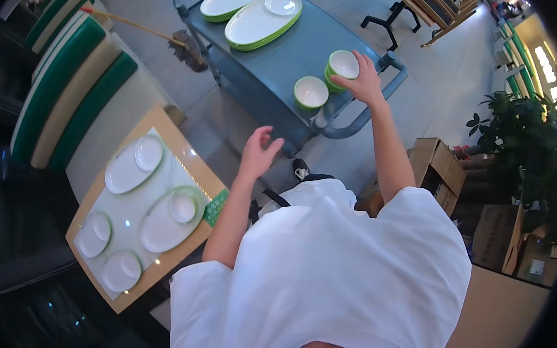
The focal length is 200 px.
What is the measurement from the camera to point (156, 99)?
98.7cm

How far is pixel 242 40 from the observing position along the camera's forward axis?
607 mm

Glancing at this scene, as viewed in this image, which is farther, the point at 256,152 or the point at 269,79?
the point at 269,79

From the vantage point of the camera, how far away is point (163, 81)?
1.512 metres

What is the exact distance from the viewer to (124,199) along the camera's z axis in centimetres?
67.8

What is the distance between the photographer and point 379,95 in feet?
1.281

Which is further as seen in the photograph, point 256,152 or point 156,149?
point 156,149

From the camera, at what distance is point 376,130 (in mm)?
416

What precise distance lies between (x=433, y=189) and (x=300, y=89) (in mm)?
938

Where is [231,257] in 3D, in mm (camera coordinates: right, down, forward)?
(-91, 168, 372)

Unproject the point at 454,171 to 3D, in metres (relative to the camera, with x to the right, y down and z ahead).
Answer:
(1.036, 0.000, 0.848)

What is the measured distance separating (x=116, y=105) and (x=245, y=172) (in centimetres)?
118.7

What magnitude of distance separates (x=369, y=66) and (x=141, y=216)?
0.946 meters

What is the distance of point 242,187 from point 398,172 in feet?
1.118

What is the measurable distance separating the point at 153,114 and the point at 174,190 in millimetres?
348

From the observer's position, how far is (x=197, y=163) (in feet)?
2.458

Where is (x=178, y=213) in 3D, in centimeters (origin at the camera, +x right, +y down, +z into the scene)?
(-36.2, 14.5, 66.1)

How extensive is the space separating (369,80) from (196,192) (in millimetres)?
674

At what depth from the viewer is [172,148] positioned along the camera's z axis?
0.730 metres

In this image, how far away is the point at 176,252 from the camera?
0.699 meters
